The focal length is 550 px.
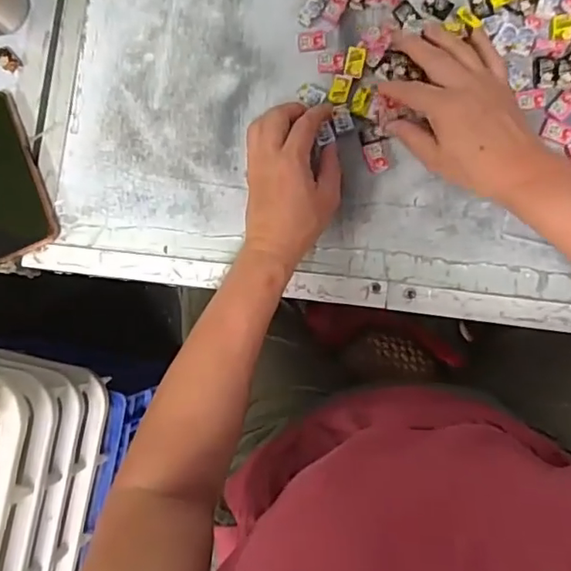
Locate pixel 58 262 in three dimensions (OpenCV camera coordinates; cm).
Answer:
(-22.5, -2.3, 53.8)

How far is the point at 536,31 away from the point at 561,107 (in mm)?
76

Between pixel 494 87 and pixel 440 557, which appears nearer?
pixel 440 557

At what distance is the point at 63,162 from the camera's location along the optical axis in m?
0.543

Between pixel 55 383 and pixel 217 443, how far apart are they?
29.0cm

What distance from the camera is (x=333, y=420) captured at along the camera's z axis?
18.23 inches

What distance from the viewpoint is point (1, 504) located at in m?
0.505

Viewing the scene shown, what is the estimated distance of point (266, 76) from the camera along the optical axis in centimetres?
52.8

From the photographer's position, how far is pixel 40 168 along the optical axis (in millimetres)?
539

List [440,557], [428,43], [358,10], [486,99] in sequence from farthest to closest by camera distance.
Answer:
[358,10], [428,43], [486,99], [440,557]

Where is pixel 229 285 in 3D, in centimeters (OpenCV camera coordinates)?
(-4.8, -0.1, 46.8)

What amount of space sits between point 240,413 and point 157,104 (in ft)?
1.022

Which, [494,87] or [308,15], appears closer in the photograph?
[494,87]

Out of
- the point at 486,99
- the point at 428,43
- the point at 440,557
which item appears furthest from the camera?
the point at 428,43

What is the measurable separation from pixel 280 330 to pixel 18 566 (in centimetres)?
36.0

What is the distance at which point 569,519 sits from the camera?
28.5 centimetres

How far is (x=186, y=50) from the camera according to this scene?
53.6cm

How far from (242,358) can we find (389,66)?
29.4 cm

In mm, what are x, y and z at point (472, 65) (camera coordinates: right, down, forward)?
(152, -179, 445)

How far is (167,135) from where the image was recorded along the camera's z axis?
533 mm

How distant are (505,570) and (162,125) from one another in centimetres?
45.4

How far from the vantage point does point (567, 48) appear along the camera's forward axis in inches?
19.38

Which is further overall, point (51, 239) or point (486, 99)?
point (51, 239)
